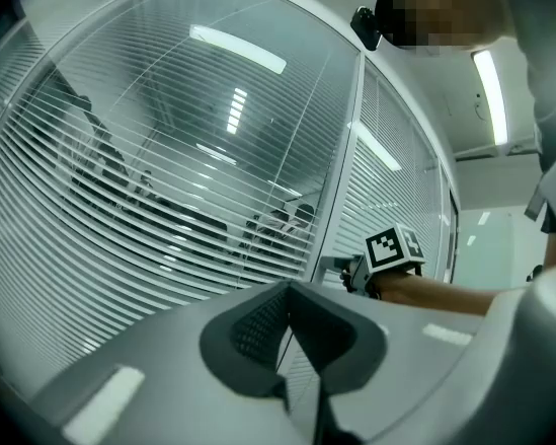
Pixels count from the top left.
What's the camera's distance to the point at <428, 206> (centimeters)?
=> approx. 74.1 cm
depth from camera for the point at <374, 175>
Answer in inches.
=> approx. 19.2 in
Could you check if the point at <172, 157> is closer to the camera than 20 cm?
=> no
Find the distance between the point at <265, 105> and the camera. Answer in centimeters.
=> approx. 32.4 cm
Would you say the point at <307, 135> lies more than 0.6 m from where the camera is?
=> no
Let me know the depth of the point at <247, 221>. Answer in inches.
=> approx. 12.5 in
